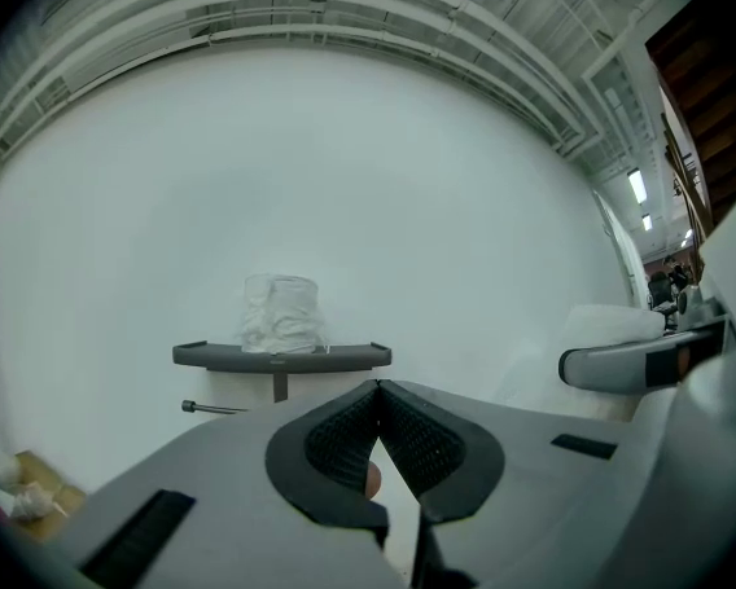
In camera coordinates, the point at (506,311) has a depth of 48.1 centimetres.
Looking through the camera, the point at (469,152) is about 63.1 centimetres away.
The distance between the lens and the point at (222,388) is 29.3 centimetres.
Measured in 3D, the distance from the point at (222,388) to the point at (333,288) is 28.2 centimetres.
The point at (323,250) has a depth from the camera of 38.5 centimetres.
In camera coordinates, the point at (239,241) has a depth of 35.0 centimetres.
